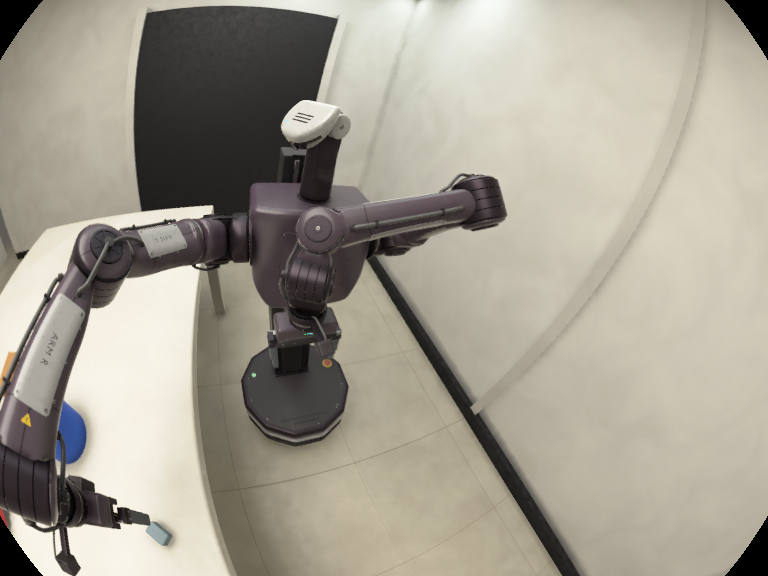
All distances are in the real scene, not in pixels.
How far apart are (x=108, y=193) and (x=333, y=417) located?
275.2 centimetres

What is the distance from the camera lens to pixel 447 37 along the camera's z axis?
1.307 metres

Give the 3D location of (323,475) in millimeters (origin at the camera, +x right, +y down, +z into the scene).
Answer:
(-295, 914, 1070)

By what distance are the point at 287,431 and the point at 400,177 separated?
192.9 cm

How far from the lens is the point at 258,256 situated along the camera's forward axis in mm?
534

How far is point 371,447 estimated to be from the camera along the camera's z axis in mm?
1254

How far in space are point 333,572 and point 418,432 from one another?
916 mm

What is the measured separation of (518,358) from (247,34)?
2842 millimetres

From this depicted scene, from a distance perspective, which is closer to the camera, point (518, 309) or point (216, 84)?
point (518, 309)

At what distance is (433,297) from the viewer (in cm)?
184.1

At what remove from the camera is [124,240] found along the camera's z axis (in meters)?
0.238

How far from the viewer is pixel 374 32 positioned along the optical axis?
5.240 ft

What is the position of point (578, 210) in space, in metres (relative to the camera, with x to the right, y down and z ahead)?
(0.821, -0.327, 0.898)

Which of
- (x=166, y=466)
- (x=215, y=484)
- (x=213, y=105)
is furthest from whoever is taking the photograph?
(x=213, y=105)

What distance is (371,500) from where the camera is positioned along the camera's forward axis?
3.361 feet

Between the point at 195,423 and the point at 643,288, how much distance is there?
1481mm

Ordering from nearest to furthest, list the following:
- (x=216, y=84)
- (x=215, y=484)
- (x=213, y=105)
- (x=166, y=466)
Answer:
1. (x=166, y=466)
2. (x=215, y=484)
3. (x=216, y=84)
4. (x=213, y=105)

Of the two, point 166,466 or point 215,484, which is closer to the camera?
point 166,466

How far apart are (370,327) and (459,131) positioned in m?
1.464

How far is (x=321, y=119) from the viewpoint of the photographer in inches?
15.52

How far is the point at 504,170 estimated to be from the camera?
120.9 cm

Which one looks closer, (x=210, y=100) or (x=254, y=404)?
(x=254, y=404)

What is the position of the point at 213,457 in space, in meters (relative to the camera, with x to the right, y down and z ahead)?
(-0.832, 0.827, 0.945)
